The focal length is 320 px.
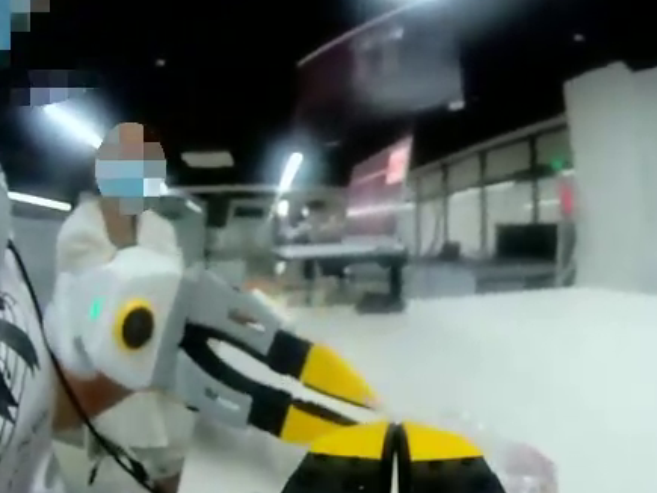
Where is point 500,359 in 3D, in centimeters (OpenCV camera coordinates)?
(20.5, 13.5, 32.8)

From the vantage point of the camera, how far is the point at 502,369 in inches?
11.62

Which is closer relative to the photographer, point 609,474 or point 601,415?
point 609,474

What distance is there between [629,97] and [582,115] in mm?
680

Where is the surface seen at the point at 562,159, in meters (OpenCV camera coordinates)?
(2.757, -1.145, 3.017)

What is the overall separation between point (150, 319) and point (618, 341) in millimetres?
566

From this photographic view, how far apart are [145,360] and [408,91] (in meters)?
0.735

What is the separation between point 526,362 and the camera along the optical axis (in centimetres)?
30.7

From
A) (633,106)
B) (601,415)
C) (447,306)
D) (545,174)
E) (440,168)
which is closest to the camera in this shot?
(601,415)

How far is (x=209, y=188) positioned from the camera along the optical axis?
14.217ft

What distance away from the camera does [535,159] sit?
3.388 m

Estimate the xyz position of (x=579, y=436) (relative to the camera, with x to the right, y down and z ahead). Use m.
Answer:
(0.174, 0.135, 0.145)

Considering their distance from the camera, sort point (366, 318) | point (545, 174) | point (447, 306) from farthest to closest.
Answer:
1. point (545, 174)
2. point (447, 306)
3. point (366, 318)

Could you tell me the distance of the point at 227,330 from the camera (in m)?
0.160

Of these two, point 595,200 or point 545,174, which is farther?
point 545,174

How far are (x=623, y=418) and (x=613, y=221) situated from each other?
3501 millimetres

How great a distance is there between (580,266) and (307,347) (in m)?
3.722

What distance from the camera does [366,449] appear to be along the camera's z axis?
81 mm

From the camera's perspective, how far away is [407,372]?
315mm

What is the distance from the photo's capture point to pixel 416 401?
248mm

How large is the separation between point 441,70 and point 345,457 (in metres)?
0.735

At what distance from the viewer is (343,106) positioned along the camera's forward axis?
83.6 centimetres

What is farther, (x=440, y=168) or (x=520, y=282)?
(x=440, y=168)
